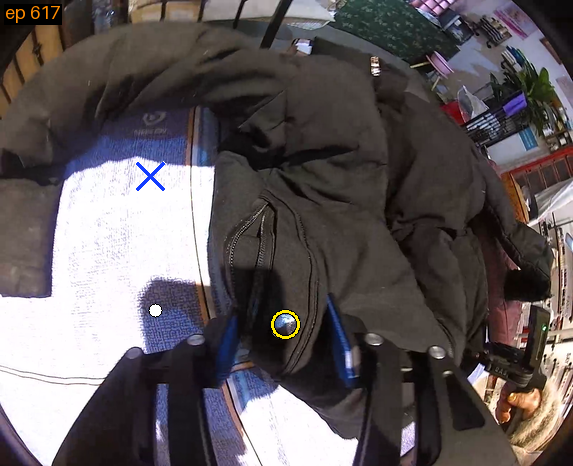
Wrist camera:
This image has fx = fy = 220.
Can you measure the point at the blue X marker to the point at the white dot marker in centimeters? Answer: The distance is about 11.4 cm.
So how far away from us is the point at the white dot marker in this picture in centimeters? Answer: It's roughly 14.3 cm from the lens.
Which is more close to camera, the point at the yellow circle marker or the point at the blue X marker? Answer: The point at the yellow circle marker is closer.
